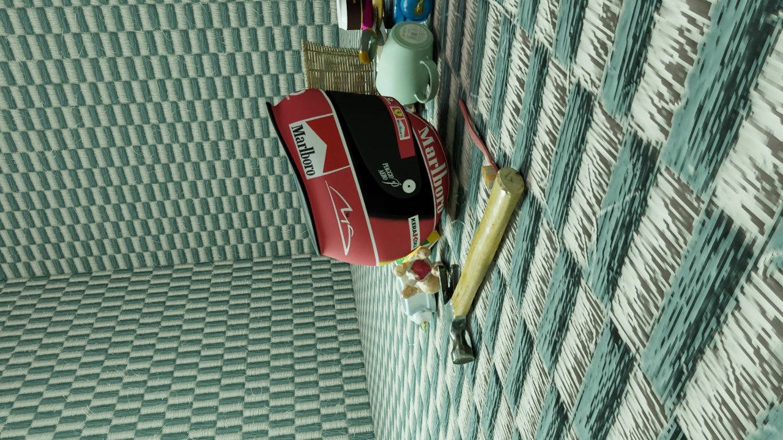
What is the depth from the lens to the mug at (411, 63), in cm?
85.1
